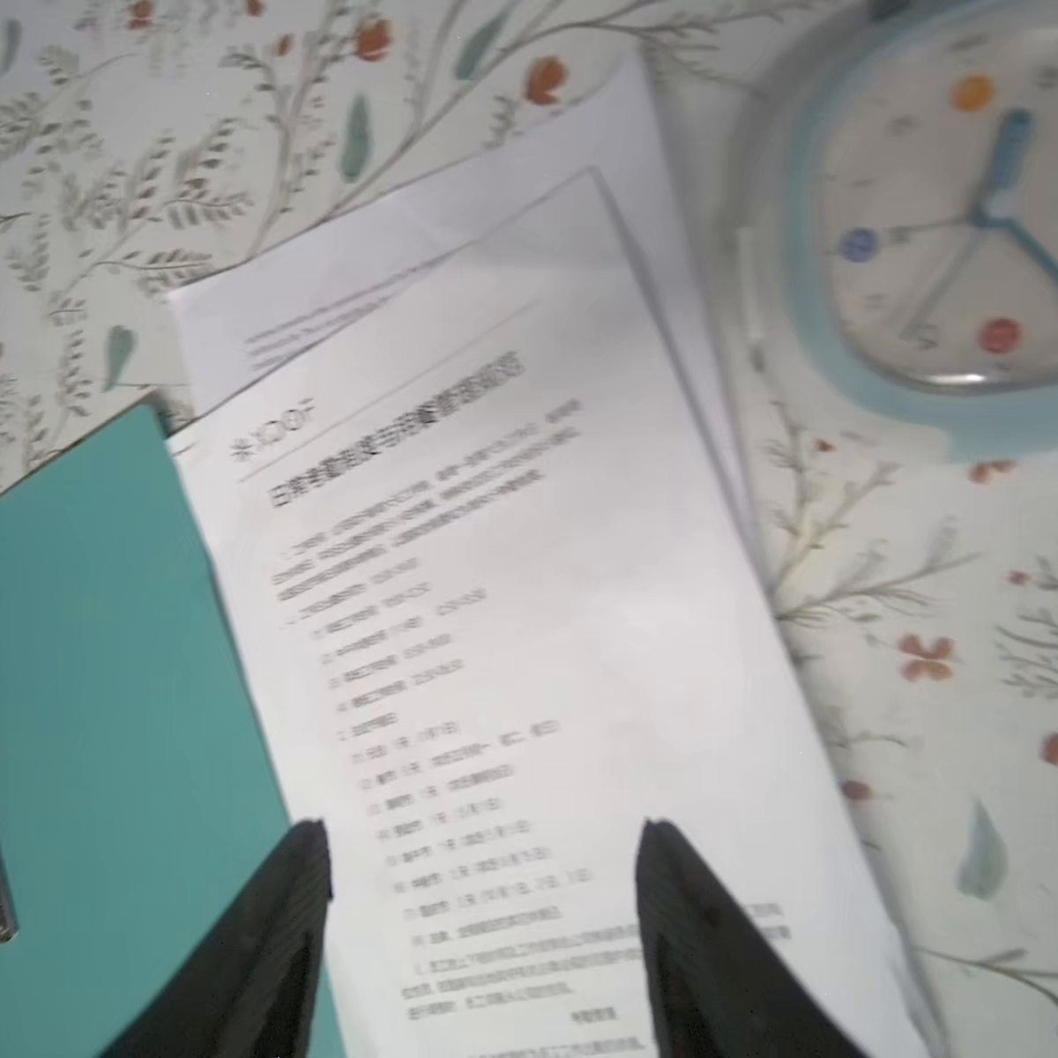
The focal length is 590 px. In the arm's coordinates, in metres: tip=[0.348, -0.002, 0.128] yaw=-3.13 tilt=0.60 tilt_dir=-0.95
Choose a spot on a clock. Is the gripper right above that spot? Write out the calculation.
Clock: at (1016, 210)
Where the gripper would land: (602, 677)
Gap right in the image ≈ 0.100 m
Gap up in the image ≈ 0.115 m
Image right, in the arm's axes = (cos(yaw), sin(yaw)) = (cos(-3.13), sin(-3.13)) = (-1.000, -0.012)
Image up, in the arm's axes = (-sin(yaw), cos(yaw)) = (0.012, -1.000)
Move = gap right × image right + gap up × image up = 0.100 × (-1.000, -0.012) + 0.115 × (0.012, -1.000) = (-0.099, -0.116) m
Target = tip + move = (0.348, -0.002) + (-0.099, -0.116) = (0.249, -0.118) m
Distance to move = √((-0.099)² + (-0.116)²) = 0.153 m
Lined up (within 0.02 m)? 0.153 ≥ 0.02, so no
